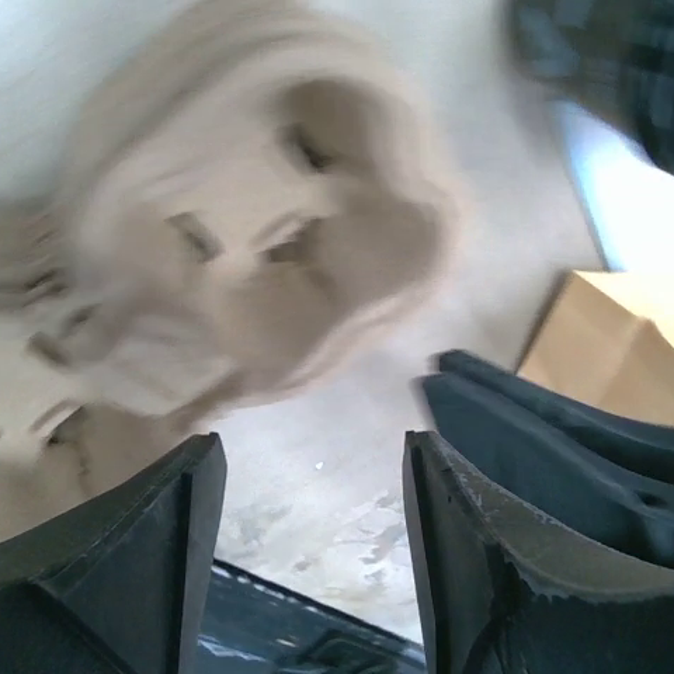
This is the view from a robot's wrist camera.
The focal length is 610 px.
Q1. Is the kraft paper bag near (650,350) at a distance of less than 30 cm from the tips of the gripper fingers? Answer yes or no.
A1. Yes

